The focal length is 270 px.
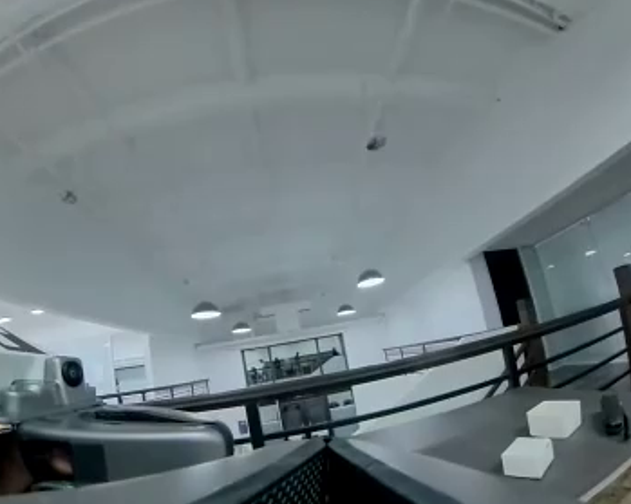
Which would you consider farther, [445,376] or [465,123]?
[465,123]

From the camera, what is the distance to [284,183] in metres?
4.076

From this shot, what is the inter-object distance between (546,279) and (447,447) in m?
5.247

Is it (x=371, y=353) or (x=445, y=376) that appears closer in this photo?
(x=445, y=376)

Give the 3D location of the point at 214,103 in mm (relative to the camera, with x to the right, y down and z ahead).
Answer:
(-1018, -1531, 2655)

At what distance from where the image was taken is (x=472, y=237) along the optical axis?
3715 mm

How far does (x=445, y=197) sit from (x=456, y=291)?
1.706 meters

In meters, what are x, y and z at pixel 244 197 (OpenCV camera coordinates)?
(-1.069, -0.842, 4.198)

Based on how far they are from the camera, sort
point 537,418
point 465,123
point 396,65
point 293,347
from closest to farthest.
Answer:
point 537,418
point 396,65
point 465,123
point 293,347

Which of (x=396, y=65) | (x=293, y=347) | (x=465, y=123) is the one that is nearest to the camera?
(x=396, y=65)

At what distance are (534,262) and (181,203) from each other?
20.219ft

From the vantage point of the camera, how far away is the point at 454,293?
4.680 meters

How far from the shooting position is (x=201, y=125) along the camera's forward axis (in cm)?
286.4

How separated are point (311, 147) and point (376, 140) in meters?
1.183

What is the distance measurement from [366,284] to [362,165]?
6.983 feet

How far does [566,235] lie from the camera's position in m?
3.713

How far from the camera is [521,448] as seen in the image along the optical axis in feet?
1.369

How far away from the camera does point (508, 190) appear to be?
2.935 meters

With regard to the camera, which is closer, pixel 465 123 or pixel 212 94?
pixel 212 94

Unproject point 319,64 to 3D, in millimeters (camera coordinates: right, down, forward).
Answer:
(19, -1800, 2461)

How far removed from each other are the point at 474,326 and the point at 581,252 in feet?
7.346

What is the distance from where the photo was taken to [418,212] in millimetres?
5154

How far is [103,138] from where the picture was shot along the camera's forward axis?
257.2 cm
